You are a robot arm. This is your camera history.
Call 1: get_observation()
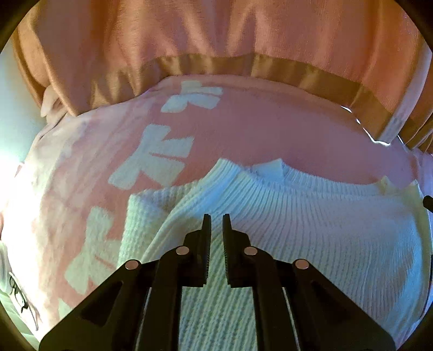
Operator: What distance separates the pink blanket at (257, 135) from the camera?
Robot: Roughly 22.2 cm from the viewpoint.
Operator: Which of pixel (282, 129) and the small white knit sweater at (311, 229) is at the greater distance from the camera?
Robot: Probably pixel (282, 129).
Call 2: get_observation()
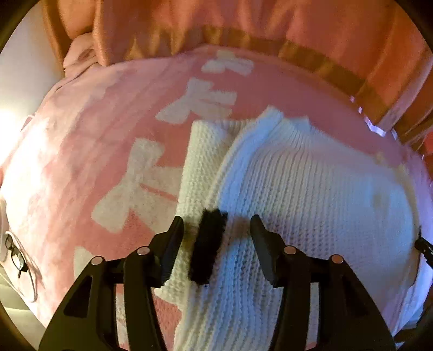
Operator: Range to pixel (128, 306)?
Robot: About 4.1 cm from the camera.
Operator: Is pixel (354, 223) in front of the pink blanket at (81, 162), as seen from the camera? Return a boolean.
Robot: true
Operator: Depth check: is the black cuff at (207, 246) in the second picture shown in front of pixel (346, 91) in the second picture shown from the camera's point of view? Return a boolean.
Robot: true
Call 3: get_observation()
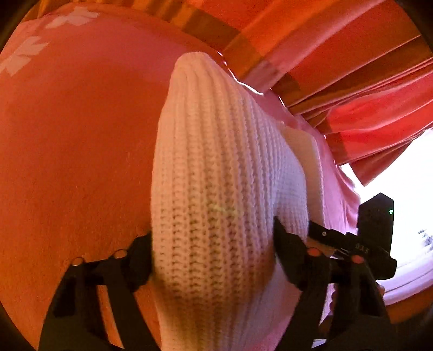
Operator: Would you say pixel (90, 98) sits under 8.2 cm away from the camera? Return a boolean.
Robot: false
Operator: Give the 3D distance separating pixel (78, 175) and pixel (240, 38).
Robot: Just about 36.7 cm.
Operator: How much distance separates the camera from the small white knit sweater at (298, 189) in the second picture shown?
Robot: Looks like 13.8 cm.
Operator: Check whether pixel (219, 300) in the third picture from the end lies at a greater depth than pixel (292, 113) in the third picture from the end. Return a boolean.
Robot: false
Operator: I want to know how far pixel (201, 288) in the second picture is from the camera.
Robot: Looks like 9.3 cm.
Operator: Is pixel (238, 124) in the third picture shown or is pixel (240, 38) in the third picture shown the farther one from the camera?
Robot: pixel (240, 38) in the third picture shown
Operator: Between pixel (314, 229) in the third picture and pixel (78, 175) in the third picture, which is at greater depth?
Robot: Farther: pixel (314, 229) in the third picture
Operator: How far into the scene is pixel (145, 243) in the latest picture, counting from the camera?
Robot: Approximately 8.4 cm.
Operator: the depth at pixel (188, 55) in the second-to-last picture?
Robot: Depth: 28.5 cm.
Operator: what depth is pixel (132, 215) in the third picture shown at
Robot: 11.4 cm from the camera.
